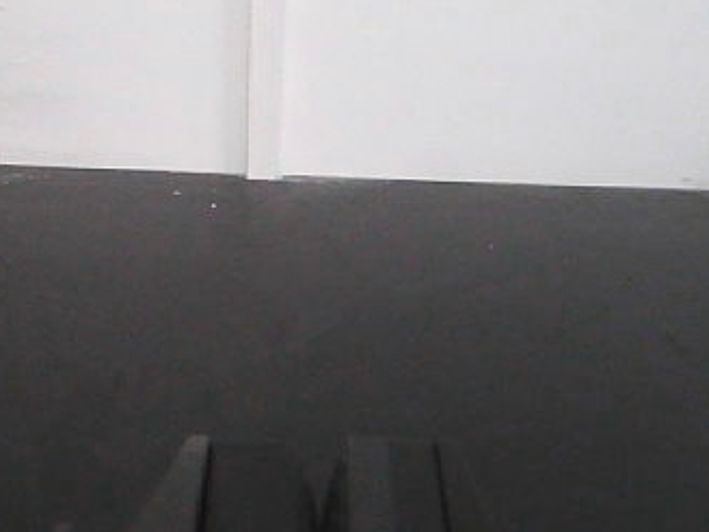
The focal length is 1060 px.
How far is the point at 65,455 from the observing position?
18.17 inches

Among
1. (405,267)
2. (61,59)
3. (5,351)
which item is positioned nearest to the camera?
(5,351)

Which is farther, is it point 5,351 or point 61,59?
point 61,59

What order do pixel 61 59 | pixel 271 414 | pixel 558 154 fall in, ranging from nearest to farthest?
pixel 271 414 → pixel 61 59 → pixel 558 154

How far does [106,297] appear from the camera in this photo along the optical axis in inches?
24.54

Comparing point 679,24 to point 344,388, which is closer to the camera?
point 344,388

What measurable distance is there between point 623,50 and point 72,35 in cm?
43.5

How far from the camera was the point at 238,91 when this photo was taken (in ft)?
2.761

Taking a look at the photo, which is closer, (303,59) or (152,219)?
(152,219)

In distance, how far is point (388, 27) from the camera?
0.835 m

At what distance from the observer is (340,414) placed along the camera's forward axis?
0.510 meters

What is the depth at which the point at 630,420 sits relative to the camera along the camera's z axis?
0.525 m

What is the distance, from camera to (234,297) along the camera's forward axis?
0.636 m

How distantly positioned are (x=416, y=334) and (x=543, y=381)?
8.1cm

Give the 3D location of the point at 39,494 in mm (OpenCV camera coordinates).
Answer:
(-128, 93, 434)

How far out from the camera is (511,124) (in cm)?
87.2

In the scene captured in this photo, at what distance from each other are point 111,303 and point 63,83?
283mm

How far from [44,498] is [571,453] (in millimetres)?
232

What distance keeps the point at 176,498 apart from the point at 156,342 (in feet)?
1.561

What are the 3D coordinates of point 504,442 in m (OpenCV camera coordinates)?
(0.069, 0.081, 0.496)

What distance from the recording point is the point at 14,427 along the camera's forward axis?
1.581 feet

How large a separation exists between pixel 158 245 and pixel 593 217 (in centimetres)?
33.3

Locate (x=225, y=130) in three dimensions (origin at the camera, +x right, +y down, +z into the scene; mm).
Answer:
(-103, -109, 852)
